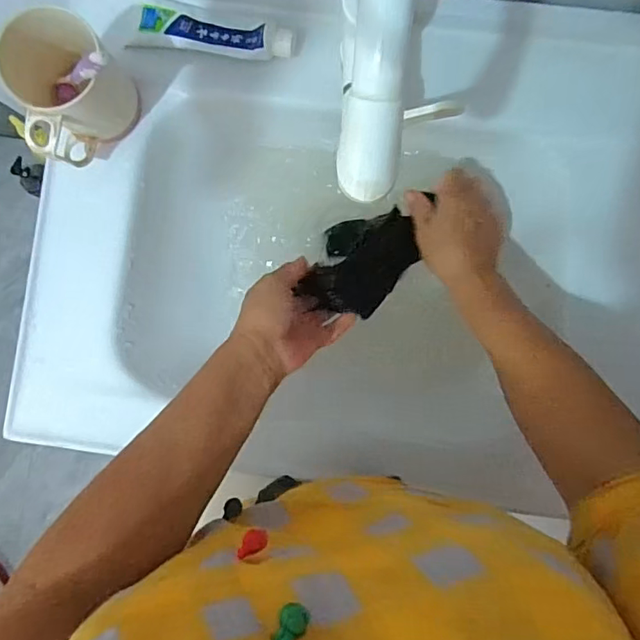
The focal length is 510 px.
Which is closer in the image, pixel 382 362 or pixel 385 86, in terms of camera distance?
pixel 385 86

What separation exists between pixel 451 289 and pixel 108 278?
0.35 m

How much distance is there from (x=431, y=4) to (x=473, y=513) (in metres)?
0.44

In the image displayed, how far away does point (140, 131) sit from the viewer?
1.631 feet

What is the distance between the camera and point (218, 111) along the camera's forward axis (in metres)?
0.52

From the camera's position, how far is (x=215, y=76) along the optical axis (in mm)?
495

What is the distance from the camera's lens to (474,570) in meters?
0.24

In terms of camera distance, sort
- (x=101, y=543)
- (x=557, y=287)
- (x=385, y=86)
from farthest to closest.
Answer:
(x=557, y=287) > (x=101, y=543) > (x=385, y=86)

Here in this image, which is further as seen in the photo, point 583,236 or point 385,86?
point 583,236

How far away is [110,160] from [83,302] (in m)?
0.15

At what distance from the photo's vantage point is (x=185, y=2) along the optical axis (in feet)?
1.57

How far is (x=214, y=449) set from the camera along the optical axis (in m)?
0.36

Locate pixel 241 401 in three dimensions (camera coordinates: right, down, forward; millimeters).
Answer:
(-57, 58, 373)

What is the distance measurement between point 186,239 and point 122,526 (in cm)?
32.4

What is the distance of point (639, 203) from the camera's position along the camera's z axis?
46.6 cm

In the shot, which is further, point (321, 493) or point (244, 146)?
point (244, 146)

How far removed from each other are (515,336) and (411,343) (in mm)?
117

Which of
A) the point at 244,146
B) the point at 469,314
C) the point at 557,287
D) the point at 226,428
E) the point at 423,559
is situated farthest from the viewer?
the point at 244,146

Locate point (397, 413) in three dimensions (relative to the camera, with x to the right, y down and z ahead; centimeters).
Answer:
(7.5, 9.0, 50.0)

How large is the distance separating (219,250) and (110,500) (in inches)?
12.45

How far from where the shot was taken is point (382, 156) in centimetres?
21.7

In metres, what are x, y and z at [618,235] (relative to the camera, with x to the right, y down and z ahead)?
(0.278, -0.079, 0.468)

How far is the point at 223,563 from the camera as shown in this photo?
282mm
